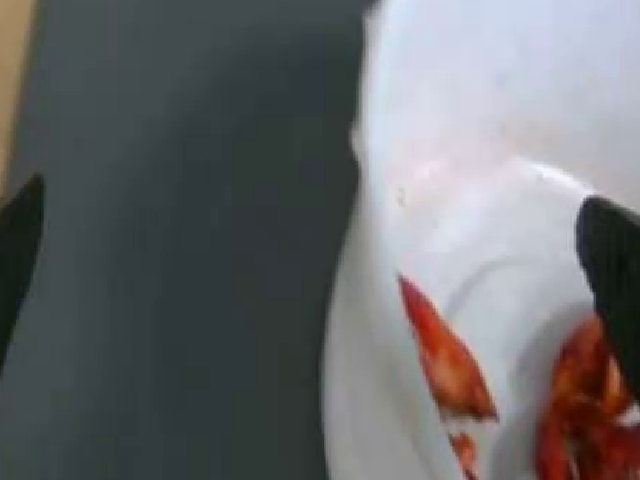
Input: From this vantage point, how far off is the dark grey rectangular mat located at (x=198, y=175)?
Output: Around 0.268 meters.
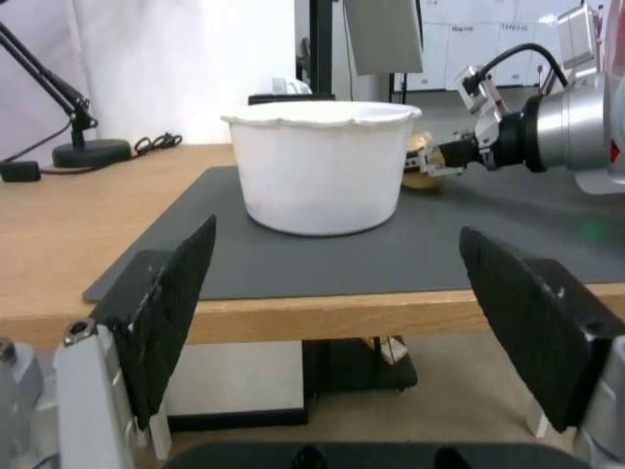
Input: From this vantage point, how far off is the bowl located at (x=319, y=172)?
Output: Around 0.306 meters.
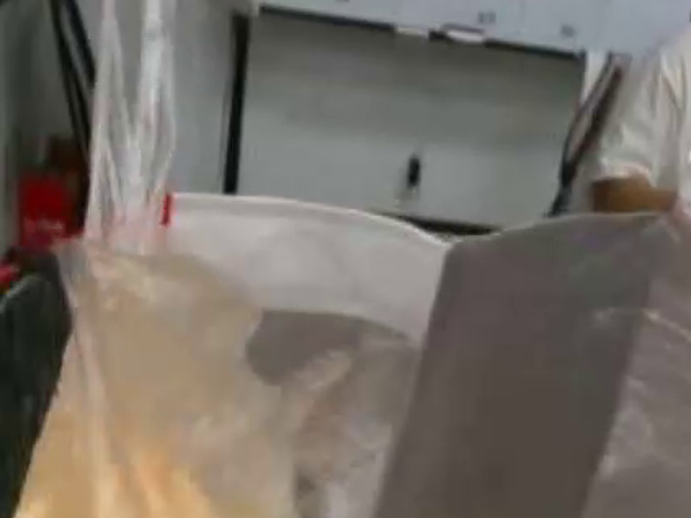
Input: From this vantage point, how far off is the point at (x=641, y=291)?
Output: Around 0.288 meters.
